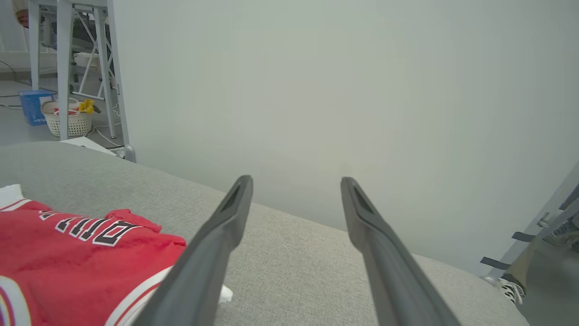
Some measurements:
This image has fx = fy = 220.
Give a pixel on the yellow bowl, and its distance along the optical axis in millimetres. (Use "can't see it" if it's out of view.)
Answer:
can't see it
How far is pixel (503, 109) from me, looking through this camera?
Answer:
~410 mm
